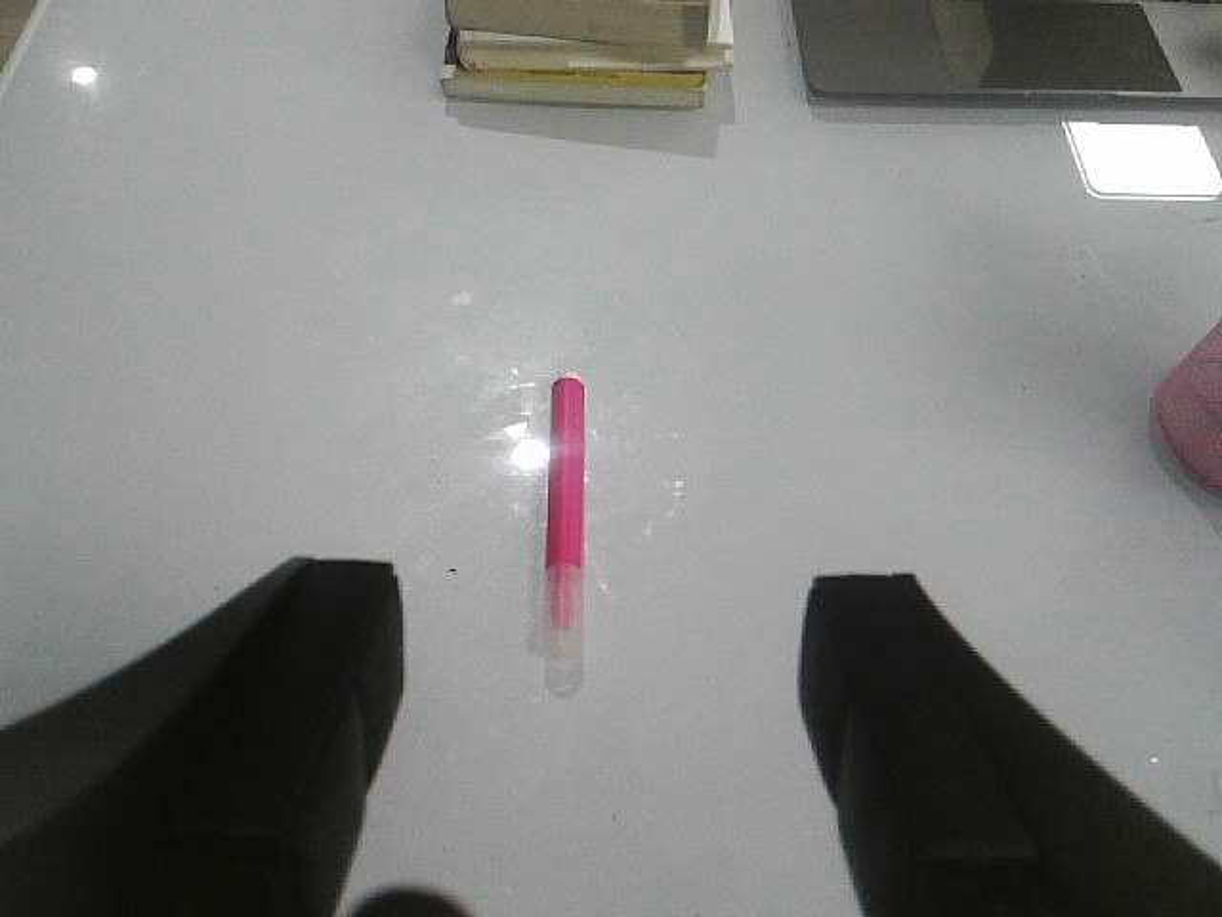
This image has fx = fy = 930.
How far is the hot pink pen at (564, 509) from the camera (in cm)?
42.3
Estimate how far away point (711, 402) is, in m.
0.44
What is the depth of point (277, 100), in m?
0.55
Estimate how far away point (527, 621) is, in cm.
38.3
